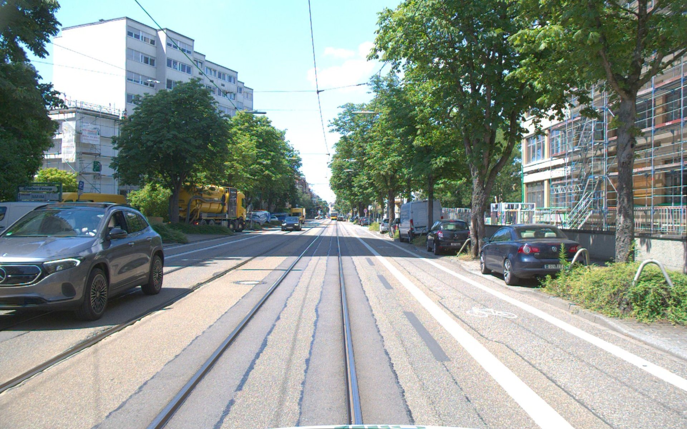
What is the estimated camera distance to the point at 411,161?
3269cm

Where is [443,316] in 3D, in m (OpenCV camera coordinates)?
(1.46, 1.56, 8.95)

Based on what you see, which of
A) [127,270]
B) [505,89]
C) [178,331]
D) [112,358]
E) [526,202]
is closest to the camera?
[112,358]

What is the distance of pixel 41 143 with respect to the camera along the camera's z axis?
39.0m

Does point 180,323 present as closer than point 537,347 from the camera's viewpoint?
No

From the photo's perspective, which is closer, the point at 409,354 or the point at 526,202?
the point at 409,354

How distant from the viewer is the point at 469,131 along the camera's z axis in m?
21.1

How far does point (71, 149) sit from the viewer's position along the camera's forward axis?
5903 cm

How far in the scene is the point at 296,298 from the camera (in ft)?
34.9

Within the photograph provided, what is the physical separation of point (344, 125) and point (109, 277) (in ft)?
147

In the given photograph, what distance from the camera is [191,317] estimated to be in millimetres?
8540

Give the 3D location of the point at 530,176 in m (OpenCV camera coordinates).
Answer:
(16.81, -3.06, 53.65)

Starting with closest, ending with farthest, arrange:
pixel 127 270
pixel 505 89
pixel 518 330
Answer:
pixel 518 330 → pixel 127 270 → pixel 505 89

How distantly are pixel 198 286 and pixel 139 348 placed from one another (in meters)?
5.96

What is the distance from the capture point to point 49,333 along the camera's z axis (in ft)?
24.3

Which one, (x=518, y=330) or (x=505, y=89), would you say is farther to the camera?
(x=505, y=89)

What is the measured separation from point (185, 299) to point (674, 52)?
30.7 ft

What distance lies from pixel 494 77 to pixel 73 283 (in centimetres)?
1599

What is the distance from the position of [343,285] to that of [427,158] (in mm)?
17610

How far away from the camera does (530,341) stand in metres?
7.29

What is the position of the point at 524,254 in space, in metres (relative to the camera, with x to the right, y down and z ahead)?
(4.13, 0.96, 13.58)

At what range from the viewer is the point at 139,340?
6895 mm

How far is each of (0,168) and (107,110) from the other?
51377 millimetres
